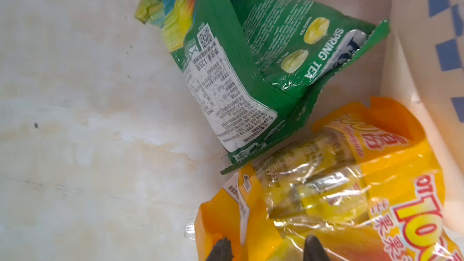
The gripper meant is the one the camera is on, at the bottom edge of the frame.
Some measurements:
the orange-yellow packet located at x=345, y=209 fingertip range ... 0.047 m.
